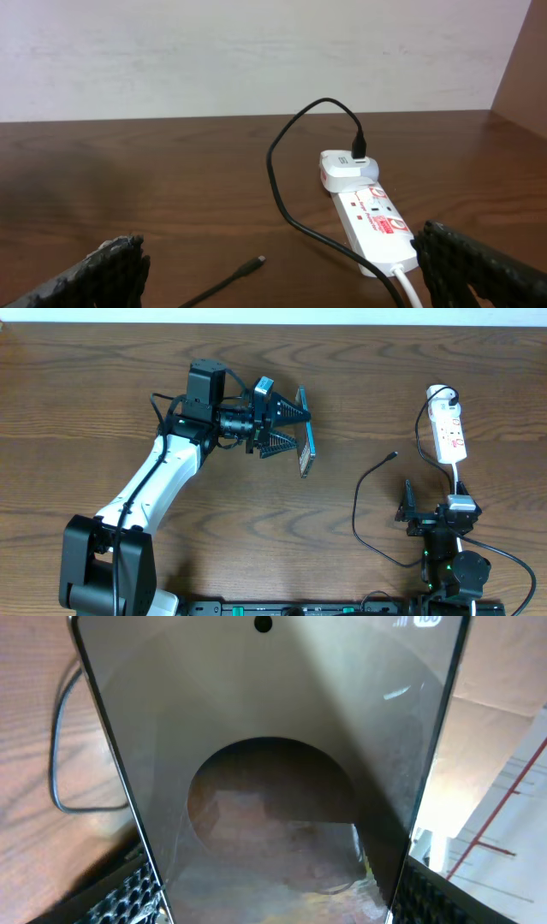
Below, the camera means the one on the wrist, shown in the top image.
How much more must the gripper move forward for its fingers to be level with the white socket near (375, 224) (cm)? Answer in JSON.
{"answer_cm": 16.6}
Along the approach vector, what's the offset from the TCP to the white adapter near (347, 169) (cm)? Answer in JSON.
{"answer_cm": 23.5}
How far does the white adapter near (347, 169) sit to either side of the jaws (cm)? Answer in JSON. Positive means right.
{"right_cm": 9.4}
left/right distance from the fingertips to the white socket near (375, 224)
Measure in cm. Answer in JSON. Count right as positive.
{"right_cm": 11.1}
